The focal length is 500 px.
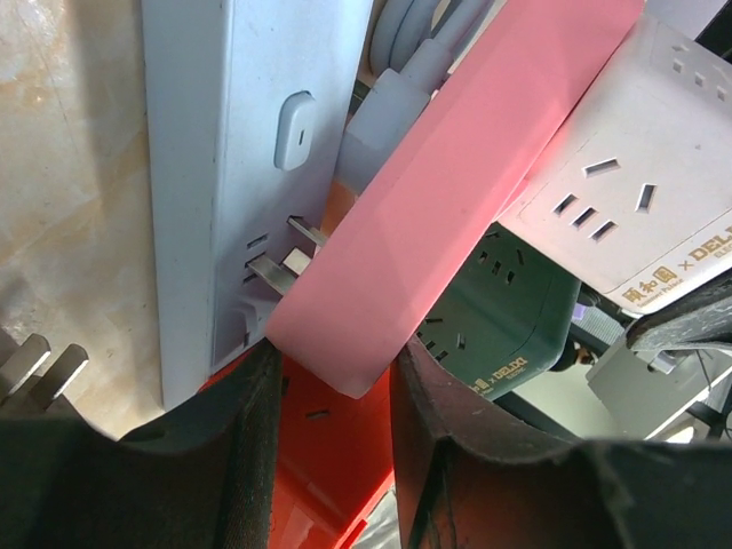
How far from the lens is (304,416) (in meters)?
0.144

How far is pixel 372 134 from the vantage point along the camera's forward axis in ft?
0.456

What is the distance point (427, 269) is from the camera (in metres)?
0.123

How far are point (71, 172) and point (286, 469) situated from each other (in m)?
0.090

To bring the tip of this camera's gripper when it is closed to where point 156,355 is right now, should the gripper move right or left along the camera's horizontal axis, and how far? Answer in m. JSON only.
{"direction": "left", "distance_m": 0.063}

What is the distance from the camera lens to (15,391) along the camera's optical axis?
0.347 ft

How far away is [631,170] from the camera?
5.12 inches

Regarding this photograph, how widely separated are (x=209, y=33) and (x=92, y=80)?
0.030m

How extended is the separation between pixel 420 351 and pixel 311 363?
28 mm

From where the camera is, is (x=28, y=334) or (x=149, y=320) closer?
(x=28, y=334)

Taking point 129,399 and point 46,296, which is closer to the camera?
point 46,296

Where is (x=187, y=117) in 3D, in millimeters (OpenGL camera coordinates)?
(-35, 31, -94)

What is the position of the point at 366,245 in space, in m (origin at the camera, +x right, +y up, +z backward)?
(0.000, 0.007, -0.120)

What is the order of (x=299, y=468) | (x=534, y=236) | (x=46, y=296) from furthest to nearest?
(x=534, y=236) → (x=299, y=468) → (x=46, y=296)

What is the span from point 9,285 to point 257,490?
0.070 meters

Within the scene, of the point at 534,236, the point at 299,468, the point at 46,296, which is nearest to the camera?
the point at 46,296

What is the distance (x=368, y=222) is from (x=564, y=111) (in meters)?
0.057

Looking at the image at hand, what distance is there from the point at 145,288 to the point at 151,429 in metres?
0.076

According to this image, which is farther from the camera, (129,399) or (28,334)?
(129,399)

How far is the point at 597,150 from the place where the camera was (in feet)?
0.424

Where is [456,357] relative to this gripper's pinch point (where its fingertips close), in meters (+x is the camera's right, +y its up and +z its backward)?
(0.045, -0.014, -0.051)

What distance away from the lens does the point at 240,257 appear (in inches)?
4.82

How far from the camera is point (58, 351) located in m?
0.126

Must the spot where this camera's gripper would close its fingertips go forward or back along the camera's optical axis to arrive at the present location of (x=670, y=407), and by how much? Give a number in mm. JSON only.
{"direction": "forward", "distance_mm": 844}

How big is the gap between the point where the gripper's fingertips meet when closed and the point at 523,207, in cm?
6.8

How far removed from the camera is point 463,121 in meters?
0.121

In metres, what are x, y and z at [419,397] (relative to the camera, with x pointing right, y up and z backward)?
(0.010, -0.023, -0.095)
